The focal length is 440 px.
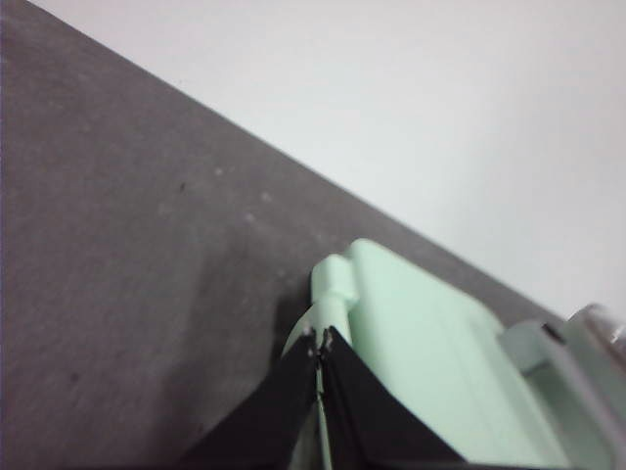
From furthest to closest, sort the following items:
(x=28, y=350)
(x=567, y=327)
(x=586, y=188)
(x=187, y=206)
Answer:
1. (x=586, y=188)
2. (x=187, y=206)
3. (x=567, y=327)
4. (x=28, y=350)

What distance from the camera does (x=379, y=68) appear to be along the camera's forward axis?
2.163 ft

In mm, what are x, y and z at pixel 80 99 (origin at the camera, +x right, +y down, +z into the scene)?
(-249, -142, 465)

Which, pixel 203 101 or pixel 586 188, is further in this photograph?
pixel 586 188

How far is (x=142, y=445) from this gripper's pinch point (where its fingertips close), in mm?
157

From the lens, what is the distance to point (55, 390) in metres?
0.222

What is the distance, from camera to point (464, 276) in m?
0.760

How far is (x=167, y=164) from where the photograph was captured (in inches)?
18.29

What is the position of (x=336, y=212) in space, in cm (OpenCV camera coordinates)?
(2.4, -3.3, 64.5)

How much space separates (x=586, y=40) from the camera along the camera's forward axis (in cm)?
65.3

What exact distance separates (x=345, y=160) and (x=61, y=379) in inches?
22.52

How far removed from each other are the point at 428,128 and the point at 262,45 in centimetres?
28.5

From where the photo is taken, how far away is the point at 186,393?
0.867 feet

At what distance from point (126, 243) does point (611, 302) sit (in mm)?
972

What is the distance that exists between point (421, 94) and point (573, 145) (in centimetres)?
27.8

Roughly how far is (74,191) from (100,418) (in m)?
0.192

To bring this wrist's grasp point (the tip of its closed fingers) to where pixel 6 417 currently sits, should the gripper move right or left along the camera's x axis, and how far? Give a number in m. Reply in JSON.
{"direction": "left", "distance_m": 0.142}

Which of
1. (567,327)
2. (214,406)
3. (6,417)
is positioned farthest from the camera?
(567,327)

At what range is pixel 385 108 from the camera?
69.1 cm

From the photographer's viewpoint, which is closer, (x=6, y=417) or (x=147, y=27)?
(x=6, y=417)

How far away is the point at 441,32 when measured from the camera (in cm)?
63.8

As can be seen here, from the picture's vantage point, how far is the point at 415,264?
26.36 inches

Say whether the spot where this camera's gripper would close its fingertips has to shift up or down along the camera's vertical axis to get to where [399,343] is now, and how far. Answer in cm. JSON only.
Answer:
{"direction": "down", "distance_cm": 3.5}

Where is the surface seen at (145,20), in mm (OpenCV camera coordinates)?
(-240, -295, 612)

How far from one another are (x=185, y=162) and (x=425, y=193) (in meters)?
0.436

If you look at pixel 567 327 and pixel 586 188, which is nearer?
pixel 567 327

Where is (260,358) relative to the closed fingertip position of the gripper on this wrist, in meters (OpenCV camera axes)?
(-0.044, 0.060, 0.199)
